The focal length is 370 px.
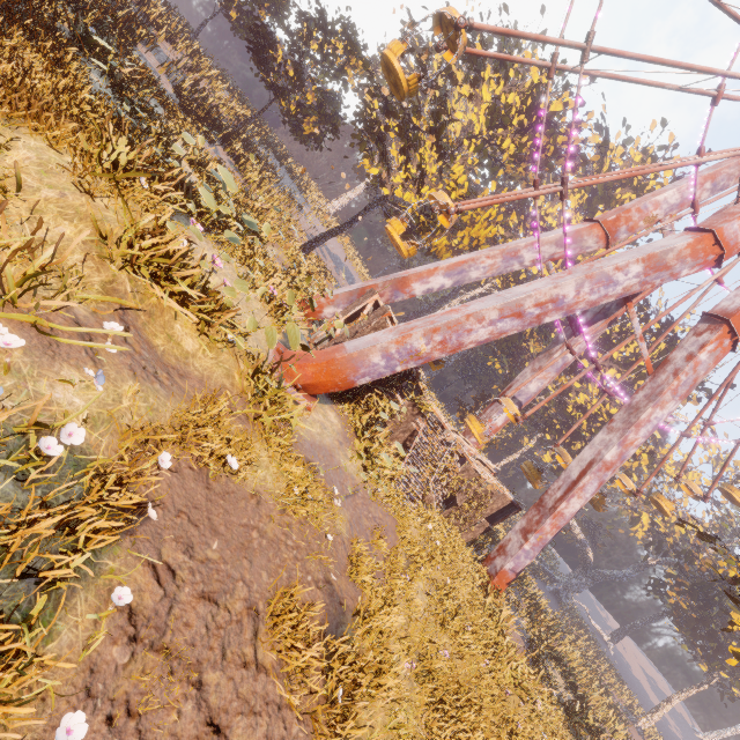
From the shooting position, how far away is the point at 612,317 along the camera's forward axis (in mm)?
19594

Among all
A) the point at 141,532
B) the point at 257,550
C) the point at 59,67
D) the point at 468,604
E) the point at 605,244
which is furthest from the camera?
the point at 605,244

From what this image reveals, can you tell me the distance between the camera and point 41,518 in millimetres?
3299

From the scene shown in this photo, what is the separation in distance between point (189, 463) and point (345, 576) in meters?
4.34

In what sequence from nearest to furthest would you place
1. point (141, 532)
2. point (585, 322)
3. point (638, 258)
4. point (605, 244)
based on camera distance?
point (141, 532) → point (638, 258) → point (605, 244) → point (585, 322)

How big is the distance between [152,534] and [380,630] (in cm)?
549

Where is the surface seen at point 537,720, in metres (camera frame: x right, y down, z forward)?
(5.63, 11.83, 12.47)

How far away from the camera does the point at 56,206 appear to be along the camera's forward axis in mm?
6406

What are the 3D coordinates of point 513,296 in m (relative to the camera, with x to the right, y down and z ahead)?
(5.04, -2.57, 12.96)

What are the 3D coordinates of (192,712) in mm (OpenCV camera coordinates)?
(-1791, 3460, 3734)

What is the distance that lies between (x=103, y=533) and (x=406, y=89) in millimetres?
15054

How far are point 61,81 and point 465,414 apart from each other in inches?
1559

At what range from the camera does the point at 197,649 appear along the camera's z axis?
4012mm

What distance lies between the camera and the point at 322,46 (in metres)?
25.8

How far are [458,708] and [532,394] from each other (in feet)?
57.4

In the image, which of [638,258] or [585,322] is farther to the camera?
[585,322]

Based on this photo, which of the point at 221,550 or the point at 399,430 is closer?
the point at 221,550

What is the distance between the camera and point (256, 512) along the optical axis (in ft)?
21.1

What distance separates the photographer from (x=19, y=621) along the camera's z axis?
2.79 metres

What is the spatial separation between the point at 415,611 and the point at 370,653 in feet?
17.7

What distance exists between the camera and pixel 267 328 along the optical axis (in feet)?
26.0

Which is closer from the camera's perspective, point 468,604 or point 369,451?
point 369,451

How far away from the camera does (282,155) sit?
135 feet
